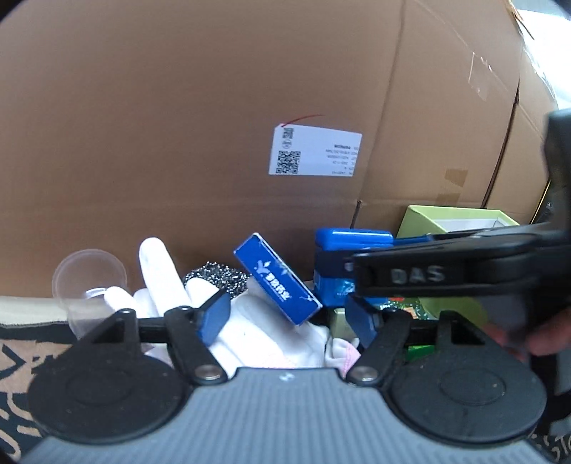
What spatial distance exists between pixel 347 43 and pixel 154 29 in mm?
140

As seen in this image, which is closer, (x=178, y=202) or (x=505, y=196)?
(x=178, y=202)

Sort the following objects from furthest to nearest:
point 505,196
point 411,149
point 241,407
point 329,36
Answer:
point 505,196
point 411,149
point 329,36
point 241,407

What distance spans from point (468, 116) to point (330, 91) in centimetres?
22.0

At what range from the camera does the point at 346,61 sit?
0.567ft

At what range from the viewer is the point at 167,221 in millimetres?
185

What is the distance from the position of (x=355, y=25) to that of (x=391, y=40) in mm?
40

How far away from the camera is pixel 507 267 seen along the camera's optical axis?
6.4 cm

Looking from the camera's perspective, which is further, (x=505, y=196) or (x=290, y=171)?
(x=505, y=196)

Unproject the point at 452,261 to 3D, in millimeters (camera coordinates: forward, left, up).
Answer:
(79, -58, -11)

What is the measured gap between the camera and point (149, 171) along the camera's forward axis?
0.531ft

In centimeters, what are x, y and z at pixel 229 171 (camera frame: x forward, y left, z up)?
(18.6, 4.1, 4.3)

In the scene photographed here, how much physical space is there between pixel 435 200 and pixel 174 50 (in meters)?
0.333

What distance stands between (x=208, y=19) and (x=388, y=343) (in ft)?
0.642

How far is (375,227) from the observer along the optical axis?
0.282 m

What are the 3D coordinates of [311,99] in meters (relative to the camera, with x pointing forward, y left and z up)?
(0.181, -0.019, 0.098)

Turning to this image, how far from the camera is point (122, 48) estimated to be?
0.112m

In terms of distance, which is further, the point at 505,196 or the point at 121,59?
the point at 505,196

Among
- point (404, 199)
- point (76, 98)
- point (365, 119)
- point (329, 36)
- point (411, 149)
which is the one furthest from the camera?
point (404, 199)

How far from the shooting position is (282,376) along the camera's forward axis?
60mm

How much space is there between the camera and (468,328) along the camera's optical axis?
2.96 inches

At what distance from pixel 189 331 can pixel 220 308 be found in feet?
0.137

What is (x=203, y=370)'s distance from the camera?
0.060 meters
